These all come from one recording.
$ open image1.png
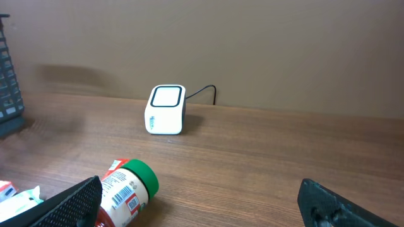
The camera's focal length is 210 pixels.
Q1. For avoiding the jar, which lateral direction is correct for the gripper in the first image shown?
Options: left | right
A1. right

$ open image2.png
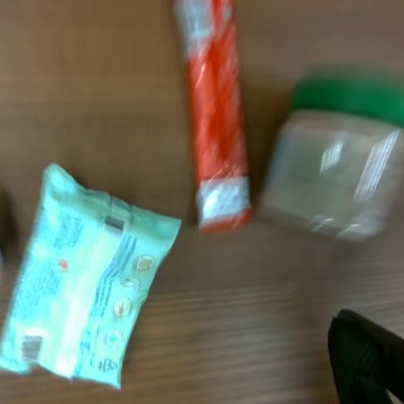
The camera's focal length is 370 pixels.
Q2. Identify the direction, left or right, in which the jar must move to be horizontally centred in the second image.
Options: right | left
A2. left

